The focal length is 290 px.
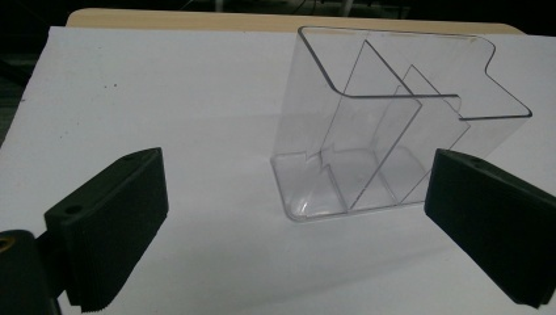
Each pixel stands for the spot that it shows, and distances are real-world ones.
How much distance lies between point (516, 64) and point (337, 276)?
449mm

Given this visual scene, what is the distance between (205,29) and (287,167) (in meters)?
0.27

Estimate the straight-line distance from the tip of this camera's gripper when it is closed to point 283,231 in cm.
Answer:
8.1

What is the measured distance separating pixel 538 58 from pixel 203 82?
51.9cm

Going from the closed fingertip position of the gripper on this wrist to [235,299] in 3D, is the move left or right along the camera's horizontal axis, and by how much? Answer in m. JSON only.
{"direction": "left", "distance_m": 0.033}

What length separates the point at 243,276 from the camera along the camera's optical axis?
16.3 centimetres

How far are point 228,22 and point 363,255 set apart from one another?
364mm

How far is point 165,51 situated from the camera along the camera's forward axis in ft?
0.97

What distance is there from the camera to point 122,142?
0.21 meters

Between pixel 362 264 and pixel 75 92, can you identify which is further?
pixel 75 92

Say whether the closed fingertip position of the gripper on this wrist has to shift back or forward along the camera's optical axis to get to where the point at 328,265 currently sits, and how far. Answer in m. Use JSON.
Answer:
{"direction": "forward", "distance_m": 0.060}

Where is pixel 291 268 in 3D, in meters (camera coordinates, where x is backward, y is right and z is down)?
(-0.170, 0.008, 0.066)

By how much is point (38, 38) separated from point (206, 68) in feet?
5.10

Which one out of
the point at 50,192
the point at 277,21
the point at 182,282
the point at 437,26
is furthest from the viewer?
the point at 437,26

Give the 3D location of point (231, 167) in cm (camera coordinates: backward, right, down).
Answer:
(-21.0, -3.4, 0.7)

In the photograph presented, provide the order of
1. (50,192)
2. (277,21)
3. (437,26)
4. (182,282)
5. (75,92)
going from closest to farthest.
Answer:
(182,282), (50,192), (75,92), (277,21), (437,26)

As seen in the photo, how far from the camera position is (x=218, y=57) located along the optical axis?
0.30m

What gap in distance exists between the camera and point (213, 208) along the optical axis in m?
0.19

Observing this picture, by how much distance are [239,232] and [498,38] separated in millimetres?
552

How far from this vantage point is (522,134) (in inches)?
11.84

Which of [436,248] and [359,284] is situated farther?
[436,248]

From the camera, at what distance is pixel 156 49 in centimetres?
29.6

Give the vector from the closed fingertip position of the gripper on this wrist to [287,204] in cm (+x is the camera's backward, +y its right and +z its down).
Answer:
(-8.3, -0.3, 2.4)

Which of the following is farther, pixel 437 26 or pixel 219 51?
pixel 437 26

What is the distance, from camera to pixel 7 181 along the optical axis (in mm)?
178

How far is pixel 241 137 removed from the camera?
232mm

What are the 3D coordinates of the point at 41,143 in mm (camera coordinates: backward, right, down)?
(-200, -168, -10)
